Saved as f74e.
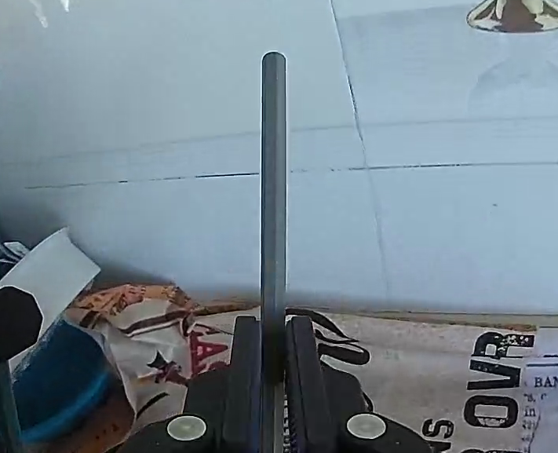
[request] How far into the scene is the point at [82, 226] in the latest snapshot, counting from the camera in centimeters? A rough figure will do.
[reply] 42
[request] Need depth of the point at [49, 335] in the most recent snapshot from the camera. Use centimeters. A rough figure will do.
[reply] 35
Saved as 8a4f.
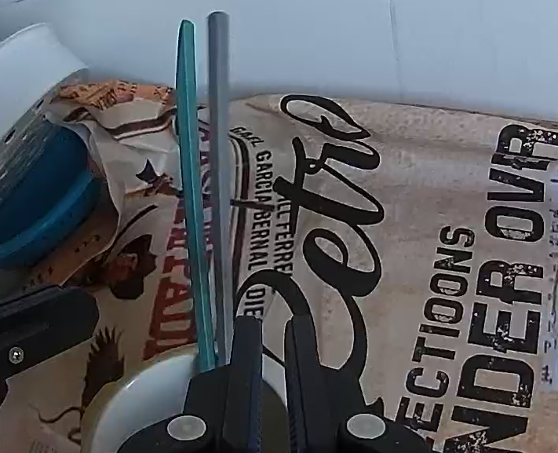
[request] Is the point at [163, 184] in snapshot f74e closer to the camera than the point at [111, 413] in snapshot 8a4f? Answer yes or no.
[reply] no
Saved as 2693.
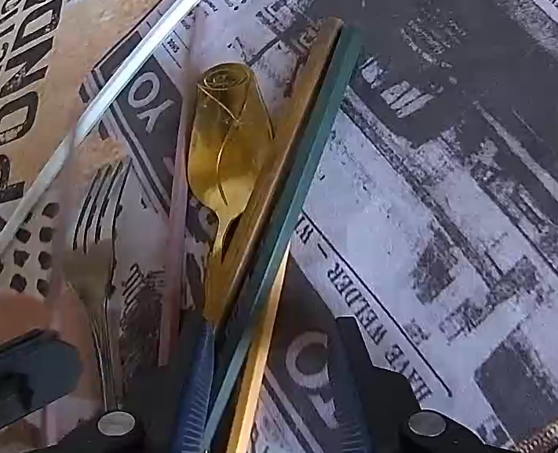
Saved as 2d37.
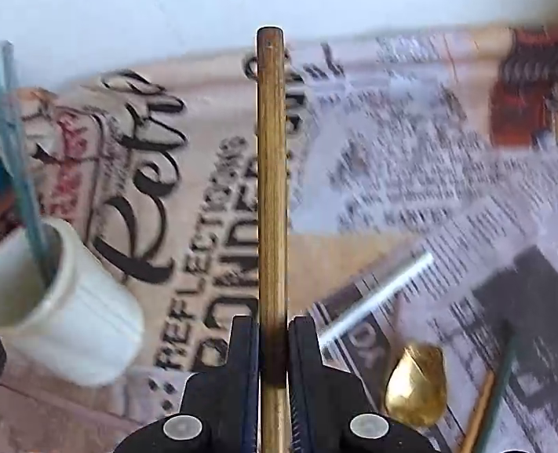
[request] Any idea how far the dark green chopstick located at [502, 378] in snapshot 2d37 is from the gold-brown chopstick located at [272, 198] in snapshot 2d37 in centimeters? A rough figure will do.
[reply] 19
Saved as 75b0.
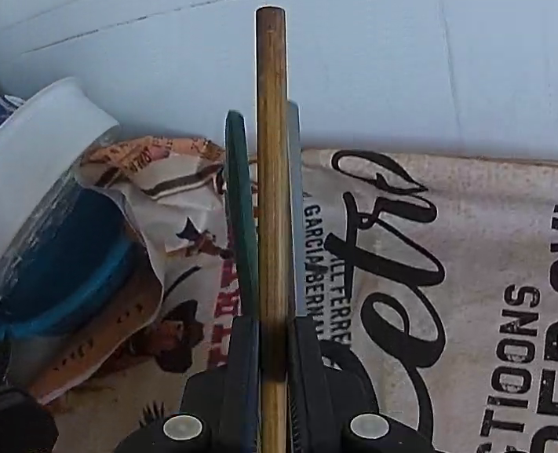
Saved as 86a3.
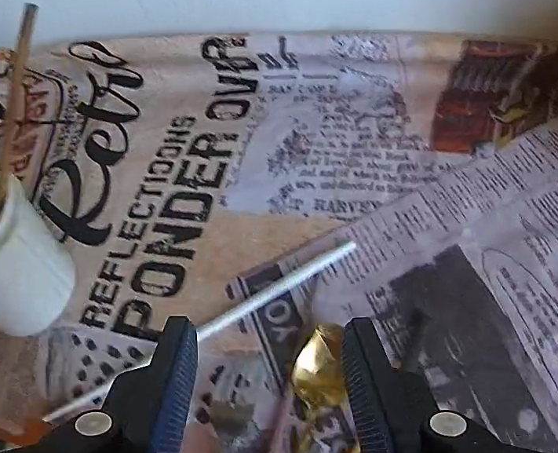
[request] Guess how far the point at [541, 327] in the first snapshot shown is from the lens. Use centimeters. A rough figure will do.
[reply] 29
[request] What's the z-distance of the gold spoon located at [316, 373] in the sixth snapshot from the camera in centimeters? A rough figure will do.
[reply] 26
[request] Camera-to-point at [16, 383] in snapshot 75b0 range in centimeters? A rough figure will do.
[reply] 30
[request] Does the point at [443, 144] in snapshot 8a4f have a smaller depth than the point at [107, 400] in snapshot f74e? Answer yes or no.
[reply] yes
